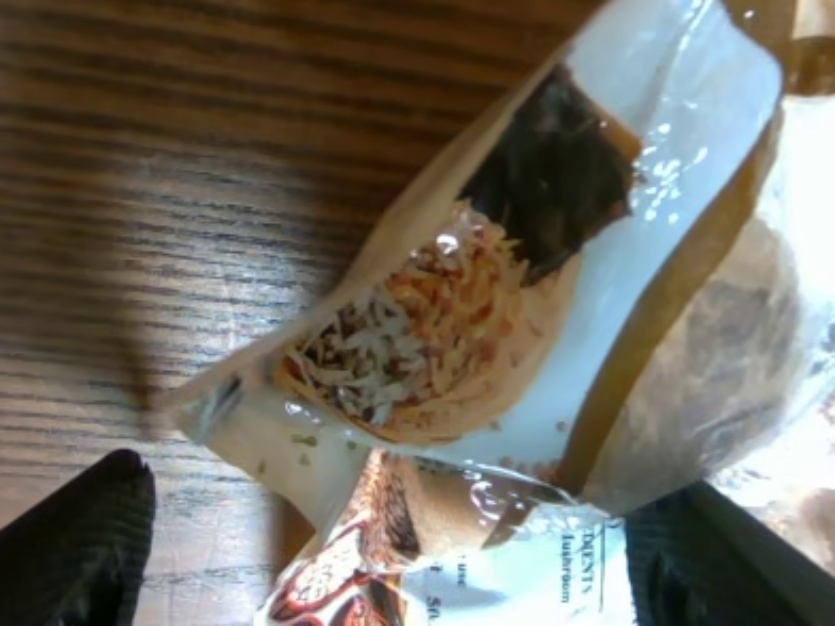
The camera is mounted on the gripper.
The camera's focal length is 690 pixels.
Right now, the packet at <697, 233> is 5.5 centimetres from the gripper tips.
